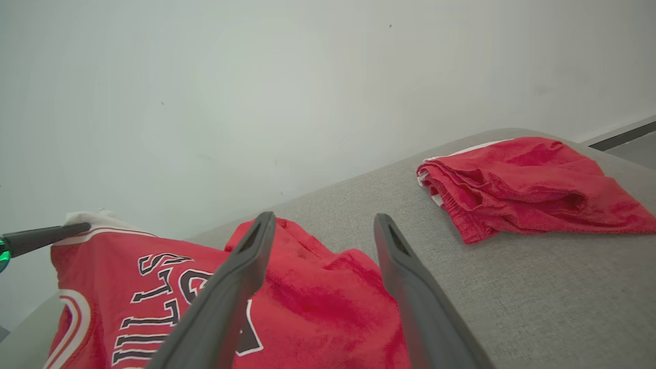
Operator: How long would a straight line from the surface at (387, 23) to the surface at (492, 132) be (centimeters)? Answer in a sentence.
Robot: The distance of the surface at (387, 23) from the surface at (492, 132) is about 34.0 centimeters.
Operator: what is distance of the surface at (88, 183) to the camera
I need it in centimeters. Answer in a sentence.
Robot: The picture puts the surface at (88, 183) at a depth of 68.8 centimeters.
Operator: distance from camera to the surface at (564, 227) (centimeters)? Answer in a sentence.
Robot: The surface at (564, 227) appears at a camera distance of 20.3 centimeters.
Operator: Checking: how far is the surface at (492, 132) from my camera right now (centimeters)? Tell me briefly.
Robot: The scene depth at the surface at (492, 132) is 42.5 centimeters.
